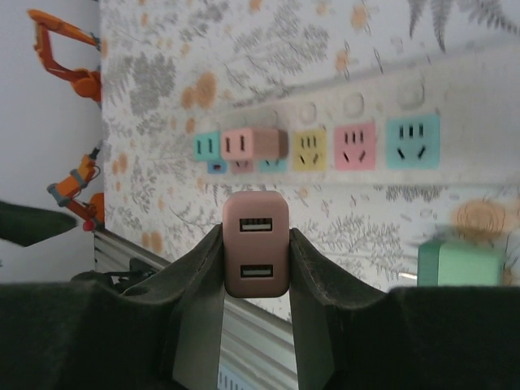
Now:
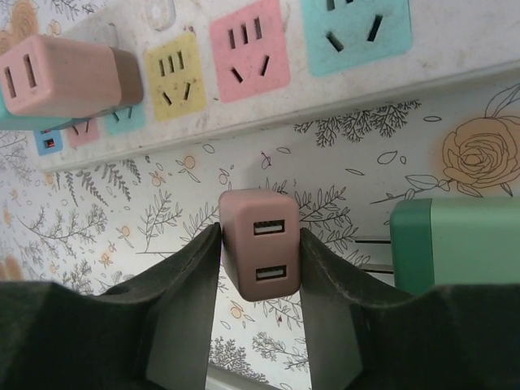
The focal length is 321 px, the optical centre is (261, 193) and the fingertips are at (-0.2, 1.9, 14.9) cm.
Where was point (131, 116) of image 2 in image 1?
[277, 164]
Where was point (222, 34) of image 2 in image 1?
[341, 134]
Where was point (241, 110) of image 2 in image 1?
[345, 176]
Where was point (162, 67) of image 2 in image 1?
[302, 142]
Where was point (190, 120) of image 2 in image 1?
[314, 174]
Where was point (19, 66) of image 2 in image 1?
[236, 139]
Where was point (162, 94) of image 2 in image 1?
[299, 156]
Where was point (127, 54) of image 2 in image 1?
[283, 131]
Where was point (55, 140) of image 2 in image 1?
[222, 167]
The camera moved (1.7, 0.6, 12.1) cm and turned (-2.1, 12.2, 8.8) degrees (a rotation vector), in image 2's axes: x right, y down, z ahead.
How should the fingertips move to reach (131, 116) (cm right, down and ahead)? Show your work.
In image 1: (277, 164)
Lens distortion: small
Without the rotation = (277, 164) rotated by (2.1, -12.2, -8.8) degrees = (203, 155)
Disparity in x = 203 - 131 = 72 px
Pixels from centre = 203 - 261 = -58 px
Depth = (focal length × move right - pixels from centre × move ahead) / disparity = (321 × 1.7 - (-58) × 12.1) / 72 = (545.7 - (-701.8)) / 72 = 1247.5 / 72 = 17.3 cm
Right of the camera = (x - centre x) × depth / focal length = (131 - 261) × 17.3 / 321 = -7.0 cm
Down from the camera = (y - centre y) × depth / focal length = (116 - 193) × 17.3 / 321 = -4.1 cm
Offset = (right, down, depth) - fingertips = (-7.0, -4.1, 17.3) - (-0.2, 1.9, 14.9) = (-6.8, -6.0, 2.4) cm
Is that point where the fingertips would close? no
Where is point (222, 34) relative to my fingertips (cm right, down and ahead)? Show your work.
In image 1: (341, 134)
Lens distortion: small
Without the rotation = (341, 134) rotated by (2.1, -12.2, -8.8) degrees = (261, 117)
Disparity in y = 117 - 34 = 83 px
Pixels from centre = 117 - 193 = -76 px
Depth = (focal length × move down - pixels from centre × move ahead) / disparity = (321 × 0.6 - (-76) × 12.1) / 83 = (192.6 - (-919.6)) / 83 = 1112.2 / 83 = 13.4 cm
Right of the camera = (x - centre x) × depth / focal length = (222 - 261) × 13.4 / 321 = -1.6 cm
Down from the camera = (y - centre y) × depth / focal length = (34 - 193) × 13.4 / 321 = -6.6 cm
Offset = (right, down, depth) - fingertips = (-1.6, -6.6, 13.4) - (-0.2, 1.9, 14.9) = (-1.4, -8.5, -1.5) cm
Is that point where the fingertips would close? no
